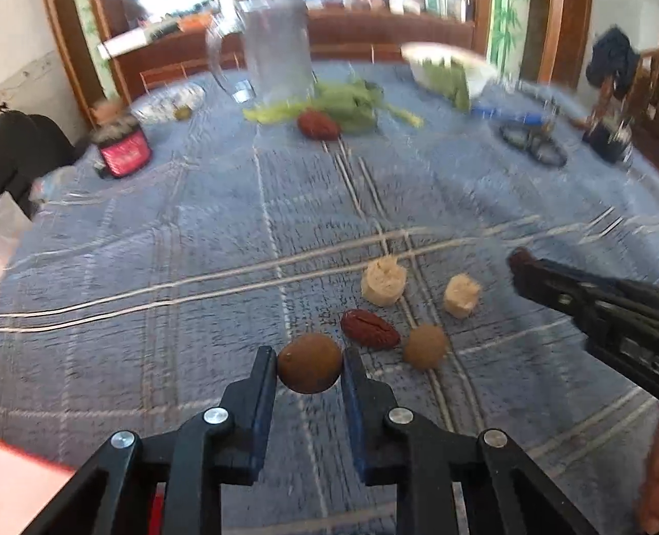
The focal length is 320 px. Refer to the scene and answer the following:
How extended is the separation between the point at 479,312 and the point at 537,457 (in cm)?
9.4

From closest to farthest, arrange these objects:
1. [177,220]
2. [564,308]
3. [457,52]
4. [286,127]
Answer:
1. [564,308]
2. [177,220]
3. [286,127]
4. [457,52]

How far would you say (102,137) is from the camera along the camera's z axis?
24.9 centimetres

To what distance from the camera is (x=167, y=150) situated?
313 mm

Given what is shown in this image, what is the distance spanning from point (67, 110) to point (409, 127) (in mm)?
1476

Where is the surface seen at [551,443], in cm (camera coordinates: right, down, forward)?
(12.2, 9.3, 12.0)

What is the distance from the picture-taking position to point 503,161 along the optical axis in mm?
270

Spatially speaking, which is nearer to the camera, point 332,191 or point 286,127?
point 332,191

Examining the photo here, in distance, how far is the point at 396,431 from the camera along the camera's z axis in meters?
0.07

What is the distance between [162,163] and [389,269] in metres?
0.26

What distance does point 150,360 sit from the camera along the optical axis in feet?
0.52

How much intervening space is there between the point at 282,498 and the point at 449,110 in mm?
432

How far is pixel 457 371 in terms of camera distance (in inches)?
6.01

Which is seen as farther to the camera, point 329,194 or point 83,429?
point 329,194

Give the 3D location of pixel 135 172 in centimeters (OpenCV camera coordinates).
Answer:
(-20.9, -10.6, 28.8)

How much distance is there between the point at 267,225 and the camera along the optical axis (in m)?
0.22

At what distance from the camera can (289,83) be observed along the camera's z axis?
324mm

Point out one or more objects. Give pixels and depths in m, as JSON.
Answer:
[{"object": "round brown fruit", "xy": [310, 363], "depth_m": 0.108}, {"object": "red date", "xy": [369, 329], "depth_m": 0.157}, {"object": "blue checked tablecloth", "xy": [189, 245], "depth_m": 0.213}]
